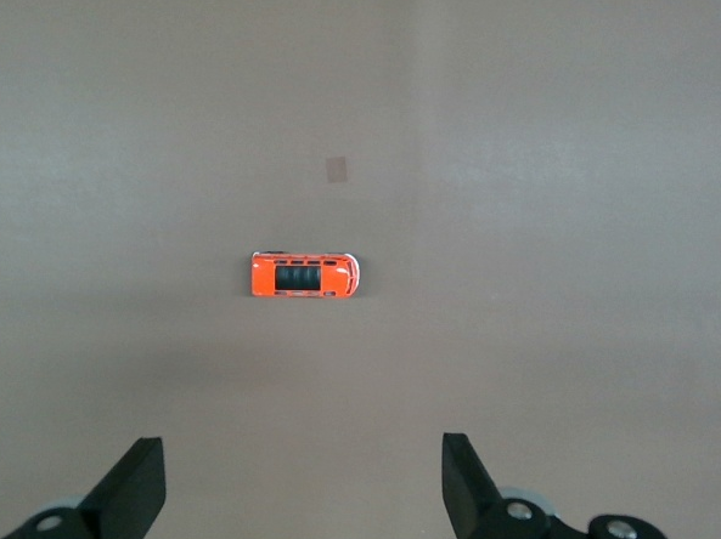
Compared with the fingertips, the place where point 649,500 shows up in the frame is lower.
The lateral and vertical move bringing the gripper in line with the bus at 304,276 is 2.5 cm to the left and 2.0 cm up.
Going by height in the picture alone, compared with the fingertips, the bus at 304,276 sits higher.
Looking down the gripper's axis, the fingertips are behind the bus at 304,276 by 35.9 cm.
